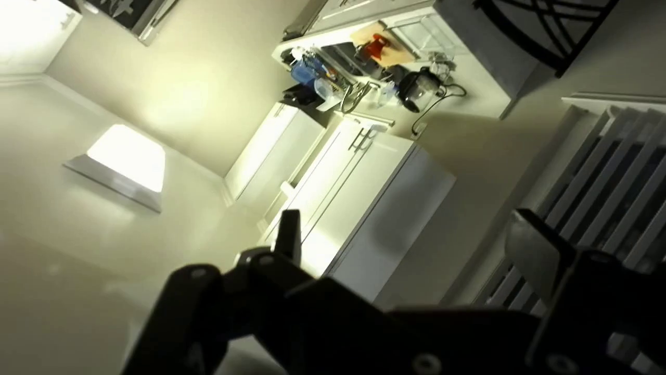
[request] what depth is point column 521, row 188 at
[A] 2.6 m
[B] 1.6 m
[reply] B
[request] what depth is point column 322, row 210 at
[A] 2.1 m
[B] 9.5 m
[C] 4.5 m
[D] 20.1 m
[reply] A
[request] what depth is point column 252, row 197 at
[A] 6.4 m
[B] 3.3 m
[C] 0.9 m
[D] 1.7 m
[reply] B
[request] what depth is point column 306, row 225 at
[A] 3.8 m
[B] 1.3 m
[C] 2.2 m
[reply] C
